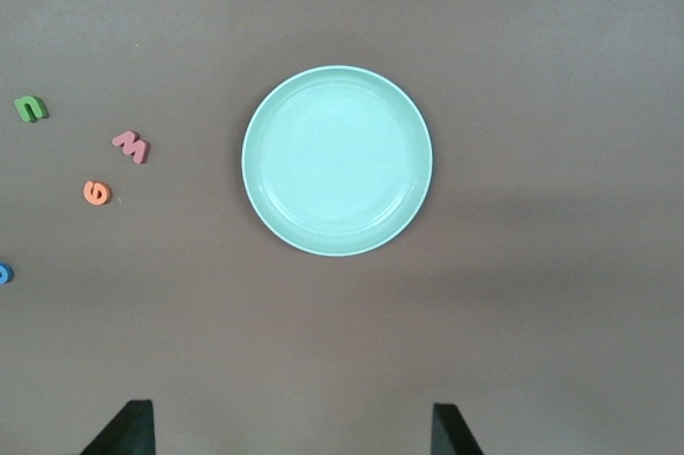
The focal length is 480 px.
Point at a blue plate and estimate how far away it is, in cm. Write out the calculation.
Pixel: (338, 154)
Endpoints: (242, 160), (431, 160)
Apparent span = 431 - 242 = 189 px
True span ≈ 19.7 cm
Distance from the camera = focal length · true span / apparent span = 480 · 19.7 / 189 = 50.0 cm
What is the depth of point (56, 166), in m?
0.52
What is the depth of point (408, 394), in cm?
61.1
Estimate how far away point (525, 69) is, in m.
0.49
